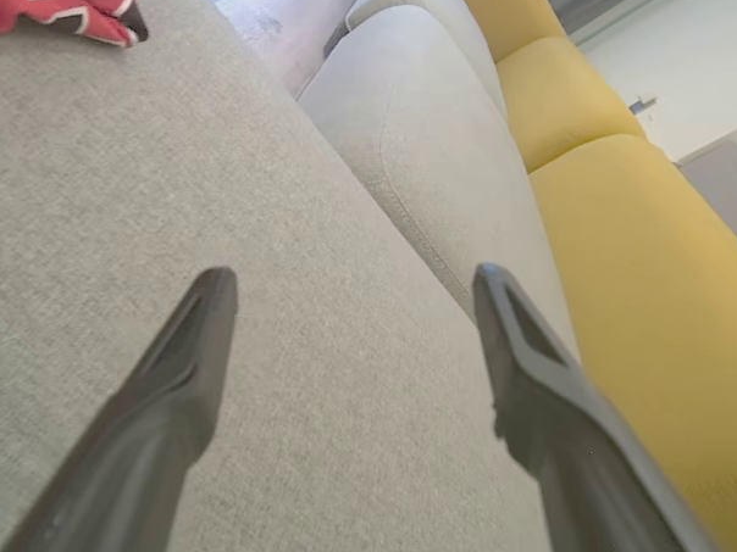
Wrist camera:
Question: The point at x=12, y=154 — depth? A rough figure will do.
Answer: 18 cm

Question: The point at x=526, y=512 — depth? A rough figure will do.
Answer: 38 cm

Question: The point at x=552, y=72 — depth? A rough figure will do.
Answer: 220 cm

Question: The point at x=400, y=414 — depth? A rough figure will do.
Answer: 30 cm

